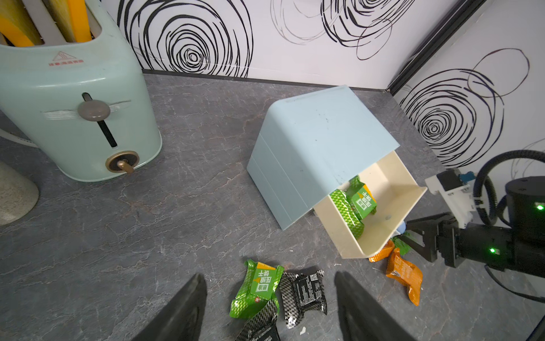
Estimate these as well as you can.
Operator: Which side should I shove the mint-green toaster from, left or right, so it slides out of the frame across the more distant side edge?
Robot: left
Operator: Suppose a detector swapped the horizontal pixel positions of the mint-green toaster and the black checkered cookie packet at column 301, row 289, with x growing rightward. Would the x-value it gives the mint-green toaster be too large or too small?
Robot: too large
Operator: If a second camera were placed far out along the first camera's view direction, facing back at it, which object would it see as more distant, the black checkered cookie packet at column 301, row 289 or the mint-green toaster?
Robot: the mint-green toaster
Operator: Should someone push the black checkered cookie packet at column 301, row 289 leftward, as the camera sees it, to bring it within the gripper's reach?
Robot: yes
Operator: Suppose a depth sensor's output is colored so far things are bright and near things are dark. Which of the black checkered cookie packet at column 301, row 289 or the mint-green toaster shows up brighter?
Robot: the black checkered cookie packet
